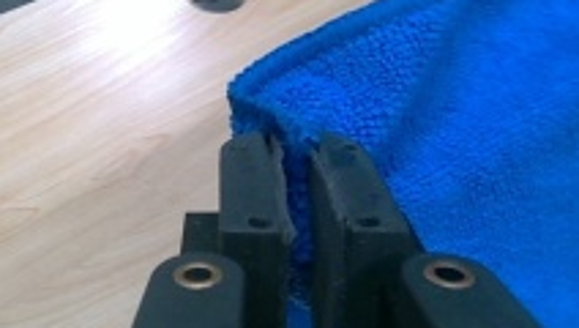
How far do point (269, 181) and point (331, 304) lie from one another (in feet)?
0.068

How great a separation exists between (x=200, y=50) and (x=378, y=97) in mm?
327

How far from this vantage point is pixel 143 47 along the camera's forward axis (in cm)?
45.1

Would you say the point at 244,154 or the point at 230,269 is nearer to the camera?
the point at 230,269

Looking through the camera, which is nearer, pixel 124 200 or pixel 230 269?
pixel 230 269

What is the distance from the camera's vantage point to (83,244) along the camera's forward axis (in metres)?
0.334

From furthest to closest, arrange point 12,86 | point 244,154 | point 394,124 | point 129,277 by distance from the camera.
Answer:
point 12,86 → point 129,277 → point 394,124 → point 244,154

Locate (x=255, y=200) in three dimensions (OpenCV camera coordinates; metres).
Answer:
(-0.005, 0.005, 0.087)

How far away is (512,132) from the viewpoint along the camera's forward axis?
0.170 meters

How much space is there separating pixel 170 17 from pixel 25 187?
0.196m

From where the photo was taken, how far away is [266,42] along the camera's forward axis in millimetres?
475

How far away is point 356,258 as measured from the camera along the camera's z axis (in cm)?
8.0

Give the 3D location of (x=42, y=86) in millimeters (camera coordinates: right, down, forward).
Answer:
(-178, -56, 408)

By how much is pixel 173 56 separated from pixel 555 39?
0.310 metres

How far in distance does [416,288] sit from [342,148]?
1.43 inches

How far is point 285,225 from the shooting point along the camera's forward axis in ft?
0.270

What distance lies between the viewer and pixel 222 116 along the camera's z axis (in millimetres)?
416

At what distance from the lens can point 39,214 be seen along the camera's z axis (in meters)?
0.341

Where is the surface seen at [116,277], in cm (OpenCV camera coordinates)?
(-9.7, 6.3, 32.4)

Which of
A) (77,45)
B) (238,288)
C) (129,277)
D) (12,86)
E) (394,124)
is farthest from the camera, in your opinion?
(77,45)

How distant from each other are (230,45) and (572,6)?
29.8 centimetres

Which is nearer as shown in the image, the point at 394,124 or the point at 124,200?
the point at 394,124

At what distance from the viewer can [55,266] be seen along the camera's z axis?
12.66 inches
